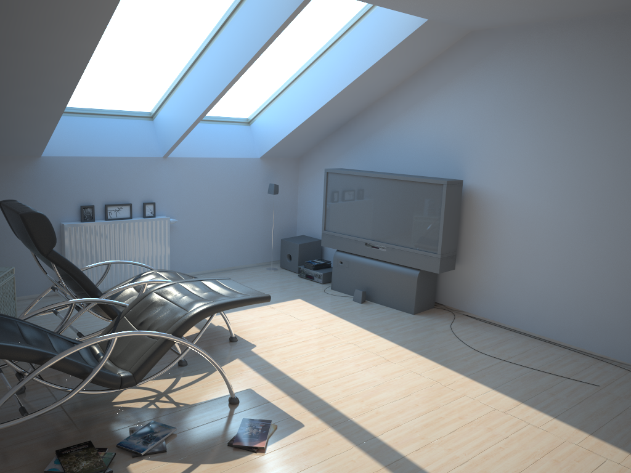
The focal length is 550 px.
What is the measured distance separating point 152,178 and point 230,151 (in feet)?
3.74

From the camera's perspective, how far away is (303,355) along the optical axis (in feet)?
15.2

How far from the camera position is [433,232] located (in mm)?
5601

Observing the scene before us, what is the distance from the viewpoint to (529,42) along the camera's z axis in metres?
5.07

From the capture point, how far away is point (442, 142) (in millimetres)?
5906

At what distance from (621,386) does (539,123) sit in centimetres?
238

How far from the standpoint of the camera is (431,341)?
16.6ft

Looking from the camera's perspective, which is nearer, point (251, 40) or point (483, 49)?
point (251, 40)

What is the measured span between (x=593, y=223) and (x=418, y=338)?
185 centimetres

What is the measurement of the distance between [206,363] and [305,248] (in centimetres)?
315

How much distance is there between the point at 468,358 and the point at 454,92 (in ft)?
9.09

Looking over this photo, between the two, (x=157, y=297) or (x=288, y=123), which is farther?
(x=288, y=123)

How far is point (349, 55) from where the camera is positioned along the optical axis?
5.91m

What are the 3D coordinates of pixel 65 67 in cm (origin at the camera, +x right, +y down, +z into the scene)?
(-197, -133, 431)

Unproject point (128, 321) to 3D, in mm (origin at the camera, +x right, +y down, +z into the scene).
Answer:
(-1296, 592, 3788)

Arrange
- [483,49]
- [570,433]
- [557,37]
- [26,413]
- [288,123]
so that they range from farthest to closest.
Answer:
[288,123] → [483,49] → [557,37] → [570,433] → [26,413]

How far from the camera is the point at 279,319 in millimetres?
5476

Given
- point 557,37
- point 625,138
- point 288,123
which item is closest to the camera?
point 625,138

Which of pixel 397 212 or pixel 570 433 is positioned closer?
pixel 570 433

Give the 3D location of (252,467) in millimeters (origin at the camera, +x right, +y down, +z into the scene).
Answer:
(-349, 1286, 3045)

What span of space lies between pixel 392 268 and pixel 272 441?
9.91ft

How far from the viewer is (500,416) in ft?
12.3

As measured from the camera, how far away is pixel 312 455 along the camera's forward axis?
3182 mm
